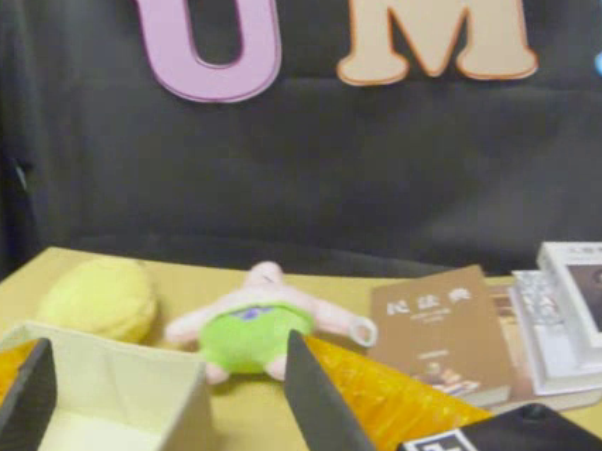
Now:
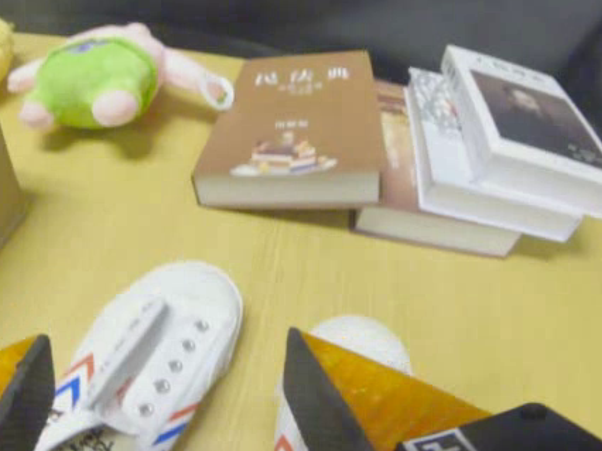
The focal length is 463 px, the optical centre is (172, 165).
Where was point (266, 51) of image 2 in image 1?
[378, 265]
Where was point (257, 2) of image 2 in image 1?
[365, 212]
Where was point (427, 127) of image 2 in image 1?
[538, 330]
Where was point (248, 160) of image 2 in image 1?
hidden
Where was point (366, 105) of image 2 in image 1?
[490, 322]
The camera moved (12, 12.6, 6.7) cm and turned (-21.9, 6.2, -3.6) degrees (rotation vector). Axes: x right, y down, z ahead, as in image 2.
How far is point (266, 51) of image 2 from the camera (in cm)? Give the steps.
Match in image 1: (378, 265)
Lens distortion: too large to triangulate
Depth ≈ 77.7 cm
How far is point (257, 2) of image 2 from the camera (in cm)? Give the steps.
Match in image 1: (365, 212)
Lens distortion: too large to triangulate
Depth ≈ 72.9 cm
